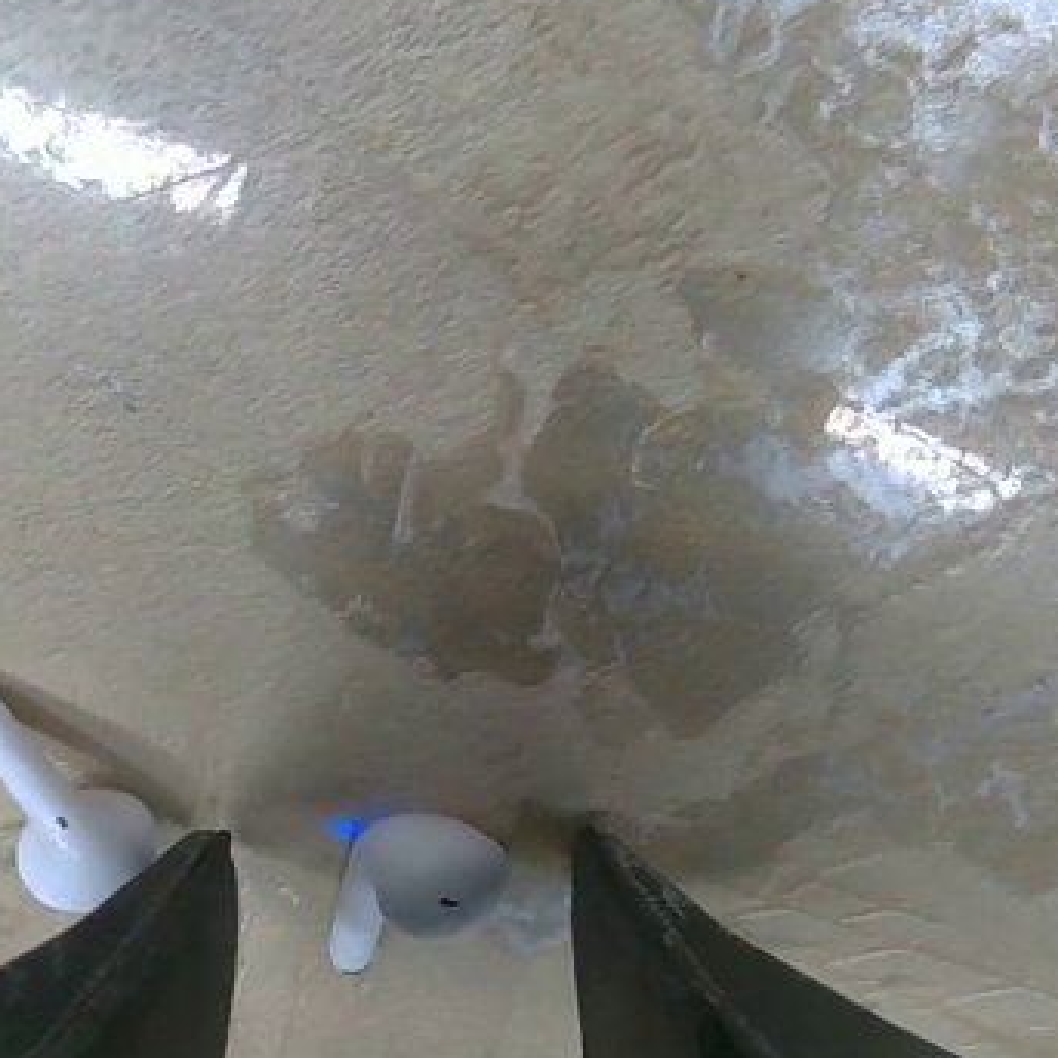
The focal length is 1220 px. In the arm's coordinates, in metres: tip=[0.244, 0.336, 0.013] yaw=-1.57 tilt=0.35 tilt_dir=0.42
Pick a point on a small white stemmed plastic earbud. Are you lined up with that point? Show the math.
Small white stemmed plastic earbud: at (427, 877)
Where the gripper would land: (402, 857)
Error right in the picture: about 0.003 m
Error up in the picture: about -0.003 m
Picture right, in the arm's axes = (cos(yaw), sin(yaw)) = (cos(-1.57), sin(-1.57)) = (0.001, -1.000)
Picture up, in the arm's axes = (-sin(yaw), cos(yaw)) = (1.000, 0.001)
Move = error right * picture right + error up * picture up = 0.003 * (0.001, -1.000) + (-0.003) * (1.000, 0.001) = (-0.003, -0.003) m
New position = tip + move = (0.244, 0.336) + (-0.003, -0.003) = (0.241, 0.333) m
Distance to move = sqrt((-0.003)^2 + (-0.003)^2) = 0.004 m
Lined up (within 0.02 m)? 0.004 < 0.02, so yes
